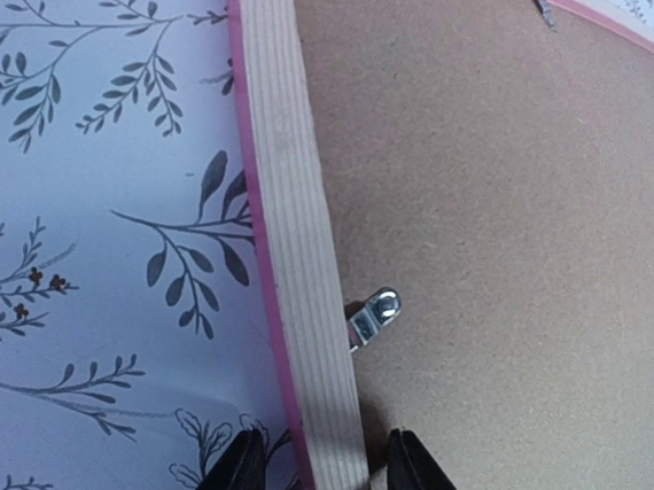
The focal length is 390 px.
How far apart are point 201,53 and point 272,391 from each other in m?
0.095

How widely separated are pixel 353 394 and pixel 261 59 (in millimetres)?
85

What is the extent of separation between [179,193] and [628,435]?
0.722 ft

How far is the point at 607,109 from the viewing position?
0.460 feet

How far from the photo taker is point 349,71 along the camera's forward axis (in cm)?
10.3

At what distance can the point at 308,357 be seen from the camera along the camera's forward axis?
0.287ft

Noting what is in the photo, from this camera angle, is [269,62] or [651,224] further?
[651,224]

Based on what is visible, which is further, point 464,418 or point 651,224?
point 651,224

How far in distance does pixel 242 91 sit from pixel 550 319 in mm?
121

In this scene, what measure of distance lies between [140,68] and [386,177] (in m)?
0.074

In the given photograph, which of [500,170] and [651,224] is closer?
[500,170]

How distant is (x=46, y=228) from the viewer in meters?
0.082

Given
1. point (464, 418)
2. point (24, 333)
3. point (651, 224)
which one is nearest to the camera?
point (24, 333)

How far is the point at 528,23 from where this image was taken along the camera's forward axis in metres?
0.127

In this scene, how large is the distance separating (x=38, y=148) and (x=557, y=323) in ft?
0.559

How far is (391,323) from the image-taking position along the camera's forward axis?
0.102 metres

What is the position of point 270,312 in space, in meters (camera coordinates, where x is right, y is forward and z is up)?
(-0.014, 0.095, -0.017)

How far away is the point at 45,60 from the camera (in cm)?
8.2

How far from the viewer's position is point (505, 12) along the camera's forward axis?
4.84 inches

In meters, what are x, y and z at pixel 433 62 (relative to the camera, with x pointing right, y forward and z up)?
(0.033, 0.111, 0.057)

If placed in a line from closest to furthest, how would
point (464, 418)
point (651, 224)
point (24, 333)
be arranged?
point (24, 333)
point (464, 418)
point (651, 224)

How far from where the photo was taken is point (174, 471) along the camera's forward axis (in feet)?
0.289

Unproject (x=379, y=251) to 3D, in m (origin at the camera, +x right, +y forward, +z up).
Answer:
(0.014, 0.102, -0.002)
